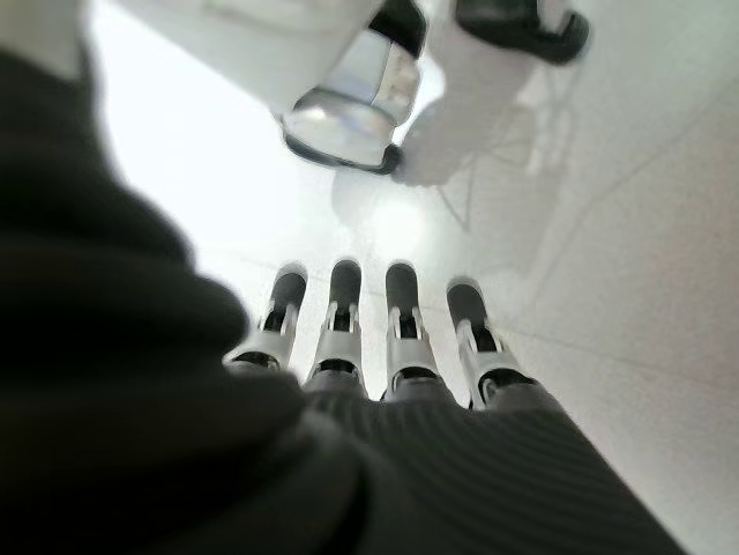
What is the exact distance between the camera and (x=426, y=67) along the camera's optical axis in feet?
1.548

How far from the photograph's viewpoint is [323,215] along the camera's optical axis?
1.866ft

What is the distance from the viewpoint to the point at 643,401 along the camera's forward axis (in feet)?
1.503

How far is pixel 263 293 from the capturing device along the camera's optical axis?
24.62 inches

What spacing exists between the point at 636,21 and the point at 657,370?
43.8 centimetres

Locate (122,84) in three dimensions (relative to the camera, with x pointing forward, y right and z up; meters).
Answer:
(0.600, -0.386, 0.344)

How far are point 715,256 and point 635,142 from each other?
167 mm

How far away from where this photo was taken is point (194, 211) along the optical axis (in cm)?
62.4

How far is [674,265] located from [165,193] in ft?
2.558

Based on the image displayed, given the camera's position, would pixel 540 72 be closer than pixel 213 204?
Yes

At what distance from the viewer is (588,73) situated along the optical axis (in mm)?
428

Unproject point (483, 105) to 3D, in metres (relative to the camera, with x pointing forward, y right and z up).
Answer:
(0.472, 0.194, 0.239)

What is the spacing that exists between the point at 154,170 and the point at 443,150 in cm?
50.7

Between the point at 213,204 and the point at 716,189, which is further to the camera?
the point at 213,204

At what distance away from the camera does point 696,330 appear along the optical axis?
426mm

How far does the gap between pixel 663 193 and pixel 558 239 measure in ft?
0.407

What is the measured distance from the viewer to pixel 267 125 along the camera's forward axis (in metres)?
0.557

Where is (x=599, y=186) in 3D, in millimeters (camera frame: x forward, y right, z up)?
(443, 333, 121)

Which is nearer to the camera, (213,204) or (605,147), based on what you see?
(605,147)

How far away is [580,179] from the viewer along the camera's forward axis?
1.475 feet

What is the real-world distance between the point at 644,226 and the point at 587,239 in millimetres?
63
